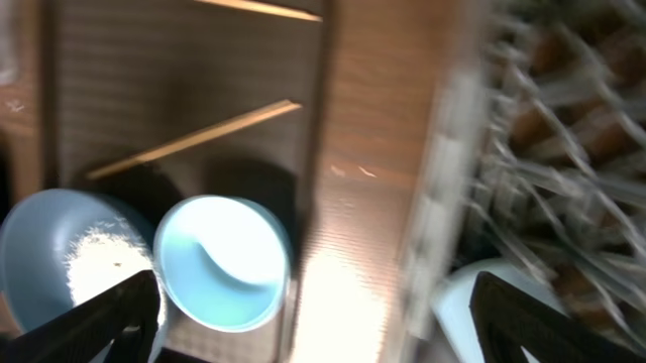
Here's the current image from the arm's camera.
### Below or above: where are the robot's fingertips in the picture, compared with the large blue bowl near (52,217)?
Below

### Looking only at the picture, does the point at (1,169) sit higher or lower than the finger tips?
Higher

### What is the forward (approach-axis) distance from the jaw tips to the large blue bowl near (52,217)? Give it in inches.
About 8.7 inches

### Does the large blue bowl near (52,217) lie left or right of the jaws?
Left

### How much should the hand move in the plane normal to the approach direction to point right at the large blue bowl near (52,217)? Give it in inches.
Left 11.2 inches and down 4.2 inches

